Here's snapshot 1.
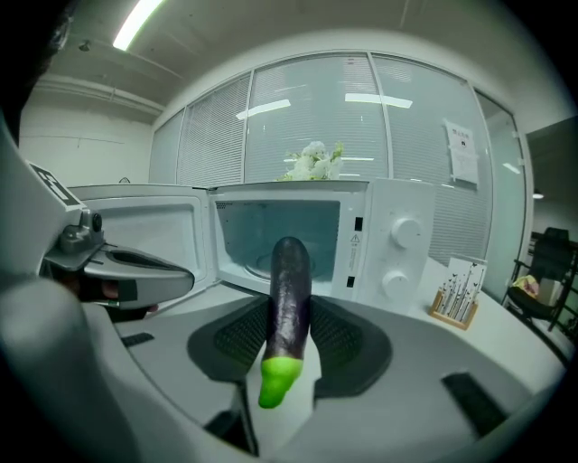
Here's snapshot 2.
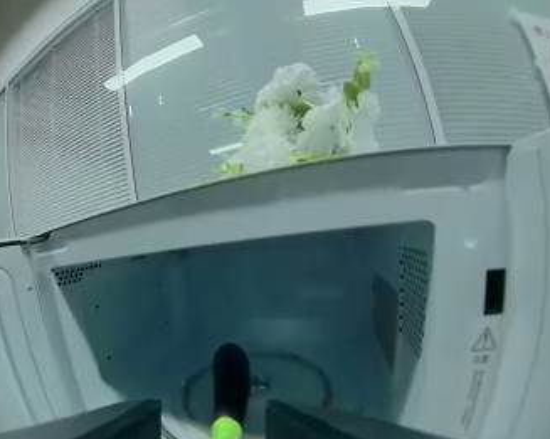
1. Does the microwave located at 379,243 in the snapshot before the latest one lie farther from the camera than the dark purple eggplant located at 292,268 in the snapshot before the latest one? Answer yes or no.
yes
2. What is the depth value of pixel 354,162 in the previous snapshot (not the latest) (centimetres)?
78.1cm
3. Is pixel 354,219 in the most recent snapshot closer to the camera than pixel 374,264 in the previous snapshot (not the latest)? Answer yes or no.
yes
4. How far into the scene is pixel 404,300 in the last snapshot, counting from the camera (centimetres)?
17.2cm
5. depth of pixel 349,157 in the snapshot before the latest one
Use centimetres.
78.4cm
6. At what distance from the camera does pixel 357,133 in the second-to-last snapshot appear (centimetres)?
73.8cm
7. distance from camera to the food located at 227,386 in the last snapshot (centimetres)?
21.0cm
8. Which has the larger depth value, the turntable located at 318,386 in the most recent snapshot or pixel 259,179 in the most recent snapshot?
the turntable located at 318,386 in the most recent snapshot
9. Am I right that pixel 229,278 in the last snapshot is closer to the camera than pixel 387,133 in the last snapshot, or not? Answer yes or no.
yes
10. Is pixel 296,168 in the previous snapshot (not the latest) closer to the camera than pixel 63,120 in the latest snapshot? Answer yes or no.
yes
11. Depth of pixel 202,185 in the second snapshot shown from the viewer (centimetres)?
13.6cm
